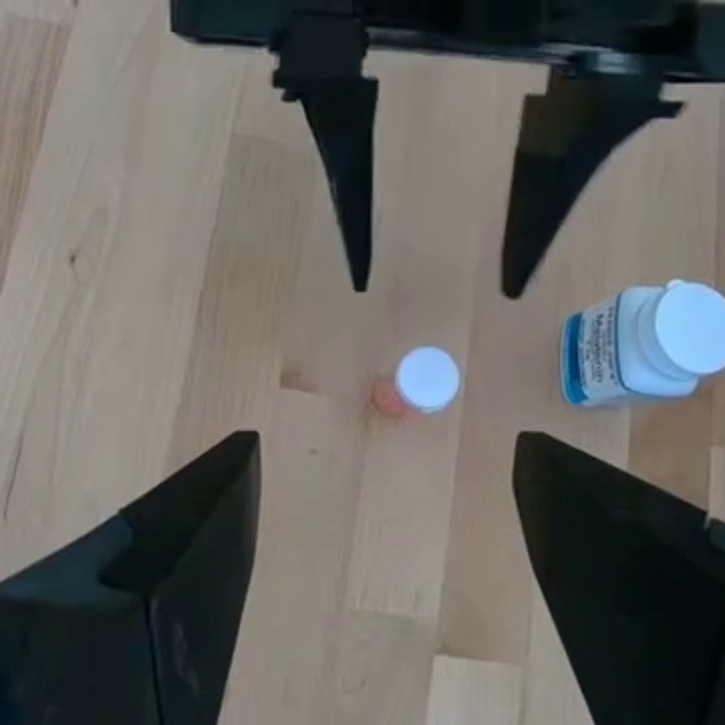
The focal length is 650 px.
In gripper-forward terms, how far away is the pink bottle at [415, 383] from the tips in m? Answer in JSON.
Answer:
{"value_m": 0.155}
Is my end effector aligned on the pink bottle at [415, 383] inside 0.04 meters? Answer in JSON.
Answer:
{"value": false}
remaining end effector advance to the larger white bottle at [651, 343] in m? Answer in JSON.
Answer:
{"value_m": 0.159}
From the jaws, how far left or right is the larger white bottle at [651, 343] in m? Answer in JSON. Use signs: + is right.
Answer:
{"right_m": 0.129}
